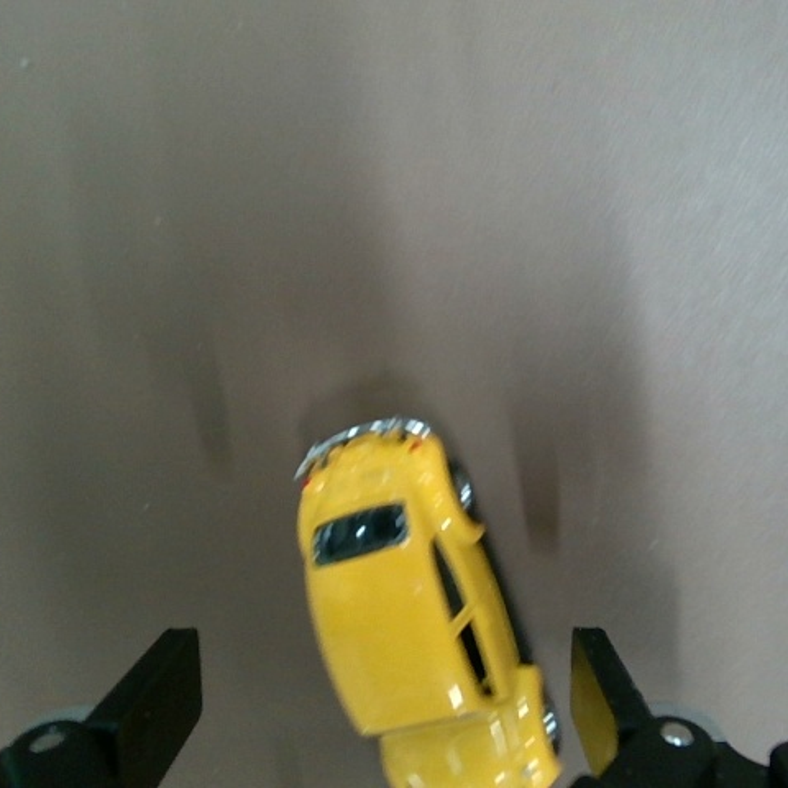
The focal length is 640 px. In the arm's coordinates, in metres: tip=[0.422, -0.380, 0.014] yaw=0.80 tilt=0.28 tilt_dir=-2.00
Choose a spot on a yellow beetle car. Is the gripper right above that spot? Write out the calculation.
Yellow beetle car: at (419, 647)
Going straight down, the gripper lands at: (386, 641)
Gap right in the image ≈ 0.011 m
Gap up in the image ≈ 0.005 m
Image right, in the arm's axes = (cos(yaw), sin(yaw)) = (cos(0.80), sin(0.80)) = (0.697, 0.717)
Image up, in the arm's axes = (-sin(yaw), cos(yaw)) = (-0.717, 0.697)
Move = gap right · image right + gap up · image up = 0.011 · (0.697, 0.717) + 0.005 · (-0.717, 0.697) = (0.004, 0.011) m
New position = tip + move = (0.422, -0.380) + (0.004, 0.011) = (0.426, -0.369) m
Distance to move = √(0.004² + 0.011²) = 0.012 m
Lined up (within 0.02 m)? 0.012 < 0.02, so yes
